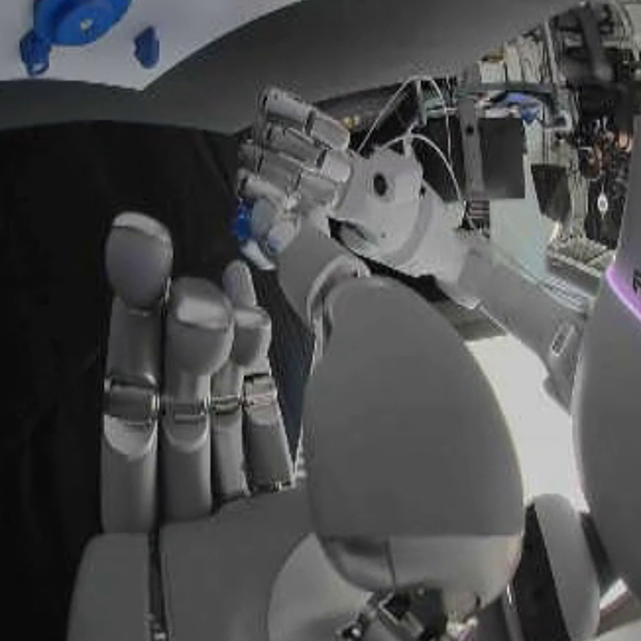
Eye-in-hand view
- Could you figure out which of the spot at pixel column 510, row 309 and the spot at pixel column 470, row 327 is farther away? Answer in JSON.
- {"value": "spot at pixel column 470, row 327"}
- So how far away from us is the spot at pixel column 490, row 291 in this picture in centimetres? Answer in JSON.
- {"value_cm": 46.9}
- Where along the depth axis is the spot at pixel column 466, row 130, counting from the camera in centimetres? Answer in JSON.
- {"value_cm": 100.1}
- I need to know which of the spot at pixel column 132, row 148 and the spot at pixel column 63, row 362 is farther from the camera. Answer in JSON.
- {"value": "spot at pixel column 132, row 148"}
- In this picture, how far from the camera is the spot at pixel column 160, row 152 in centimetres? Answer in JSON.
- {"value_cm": 83.3}
